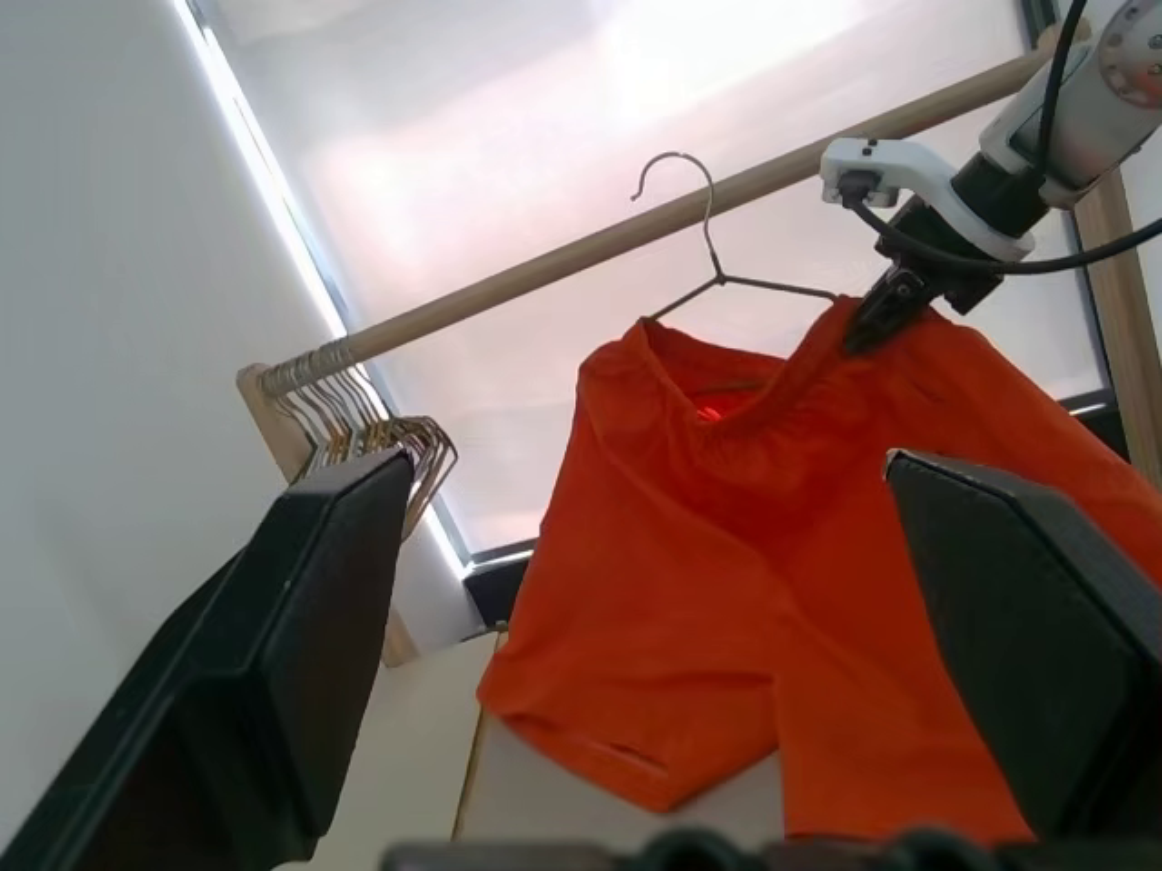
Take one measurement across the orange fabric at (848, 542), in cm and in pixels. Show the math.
Physical span ~ 25.7 cm
Edges: (782, 751), (917, 326)
Span in pixels = sqrt((917 - 782)**2 + (751 - 326)**2) = 446 px
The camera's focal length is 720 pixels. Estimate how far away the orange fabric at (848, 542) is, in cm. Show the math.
Depth = focal length * physical span / span in pixels = 720 * 25.7 / 446 = 41.5 cm
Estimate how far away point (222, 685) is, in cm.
6.1
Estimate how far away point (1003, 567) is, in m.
0.079
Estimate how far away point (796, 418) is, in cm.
45.5
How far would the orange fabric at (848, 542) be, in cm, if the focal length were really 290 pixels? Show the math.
Depth = focal length * physical span / span in pixels = 290 * 25.7 / 446 = 16.7 cm
